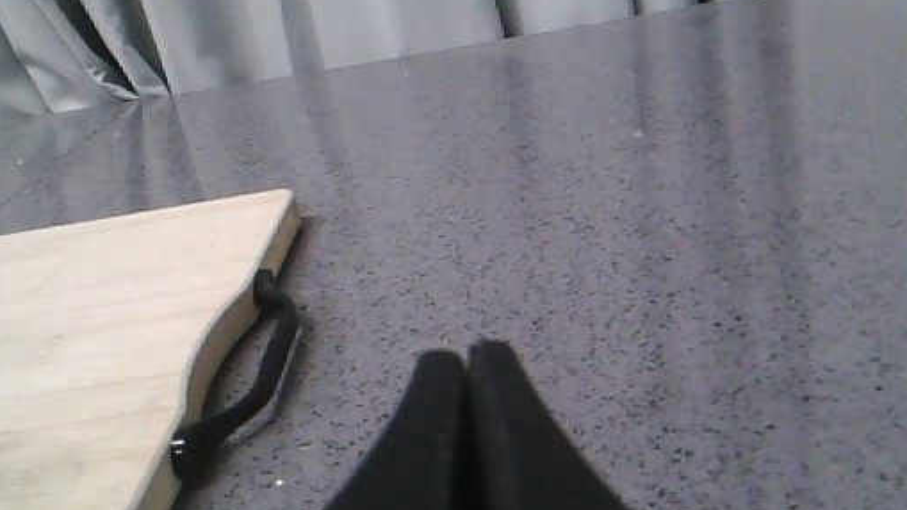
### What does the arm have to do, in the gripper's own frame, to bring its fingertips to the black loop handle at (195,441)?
Left 8.3 centimetres, down 9.8 centimetres, forward 12.1 centimetres.

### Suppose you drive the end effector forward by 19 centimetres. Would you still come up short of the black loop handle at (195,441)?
No.

